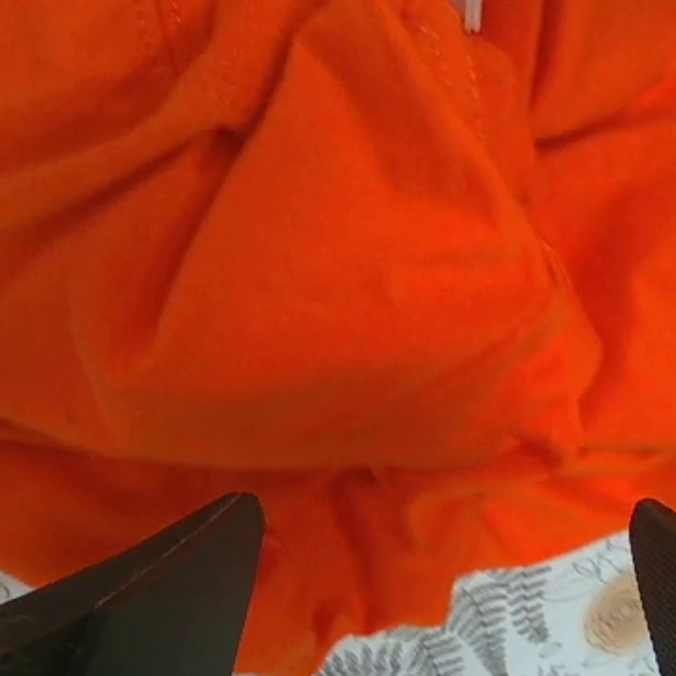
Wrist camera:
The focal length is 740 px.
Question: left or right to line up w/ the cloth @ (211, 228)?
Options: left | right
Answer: left

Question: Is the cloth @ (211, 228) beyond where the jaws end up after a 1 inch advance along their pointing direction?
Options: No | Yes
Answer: Yes

